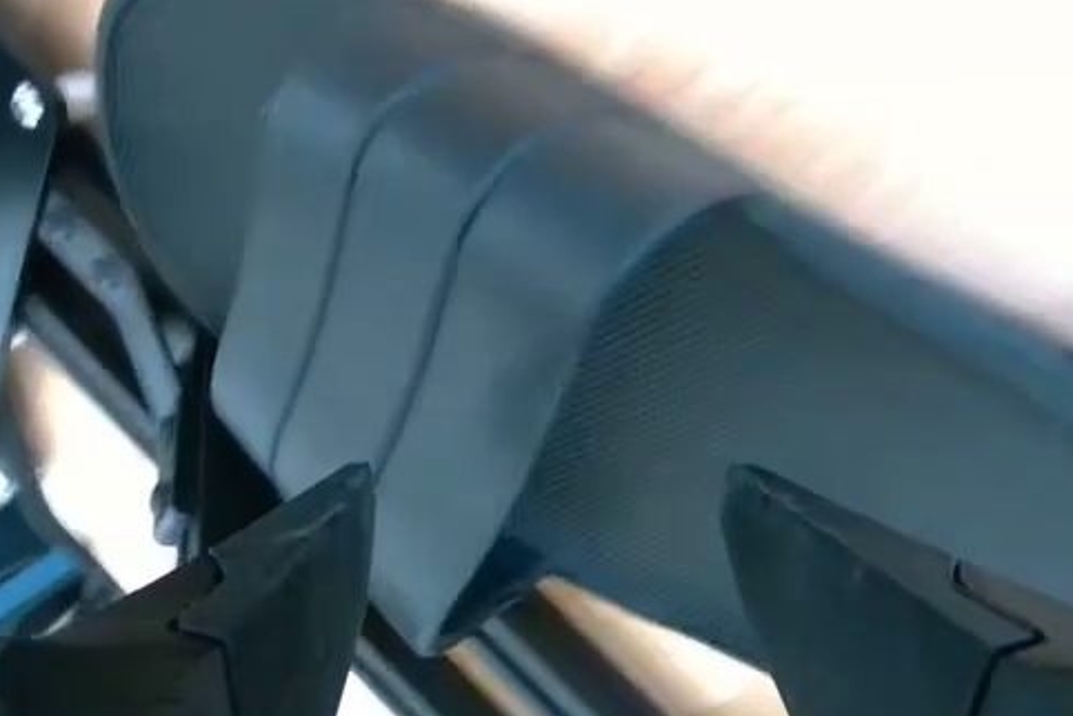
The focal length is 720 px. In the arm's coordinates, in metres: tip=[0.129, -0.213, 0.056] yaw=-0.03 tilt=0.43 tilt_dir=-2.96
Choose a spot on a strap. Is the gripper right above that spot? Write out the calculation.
Strap: at (369, 294)
Where the gripper would land: (600, 382)
Gap right in the image: about -0.035 m
Gap up in the image: about 0.023 m
Image right, in the arm's axes = (cos(yaw), sin(yaw)) = (cos(-0.03), sin(-0.03)) = (1.000, -0.030)
Image up, in the arm's axes = (-sin(yaw), cos(yaw)) = (0.030, 1.000)
Move = gap right * image right + gap up * image up = -0.035 * (1.000, -0.030) + 0.023 * (0.030, 1.000) = (-0.034, 0.024) m
New position = tip + move = (0.129, -0.213) + (-0.034, 0.024) = (0.095, -0.189) m
Distance to move = sqrt((-0.034)^2 + 0.024^2) = 0.042 m
Lined up (within 0.02 m)? 0.042 >= 0.02, so no
